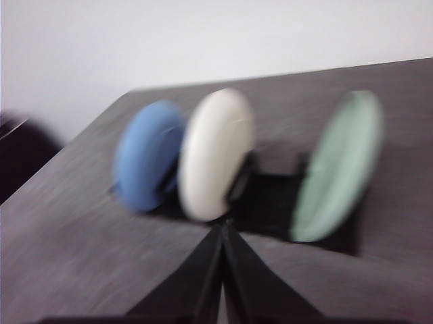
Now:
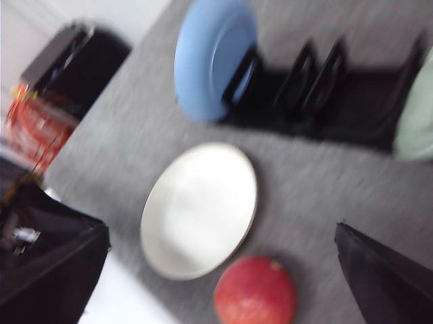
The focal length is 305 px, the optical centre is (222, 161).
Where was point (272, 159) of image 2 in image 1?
hidden
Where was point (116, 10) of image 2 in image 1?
[52, 108]
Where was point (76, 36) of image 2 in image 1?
[3, 126]
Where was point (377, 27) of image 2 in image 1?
[277, 146]
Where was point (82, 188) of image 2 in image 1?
out of view
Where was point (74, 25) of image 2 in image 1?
[3, 115]
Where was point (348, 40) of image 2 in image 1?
[256, 153]
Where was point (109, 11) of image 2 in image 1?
[45, 108]
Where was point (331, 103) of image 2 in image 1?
[245, 200]
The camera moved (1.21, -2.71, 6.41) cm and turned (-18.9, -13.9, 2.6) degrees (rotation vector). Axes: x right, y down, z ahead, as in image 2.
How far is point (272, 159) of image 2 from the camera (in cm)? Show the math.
In image 1: hidden, so can't triangulate
Depth: about 42.9 cm
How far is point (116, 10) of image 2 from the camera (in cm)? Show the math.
In image 1: (52, 108)
Lens distortion: small
Without the rotation = (52, 108) rotated by (18.9, 13.9, -2.6) degrees = (122, 12)
Shift in x = 122 - 116 = 6 px, too small to triangulate
Depth: about 140.4 cm
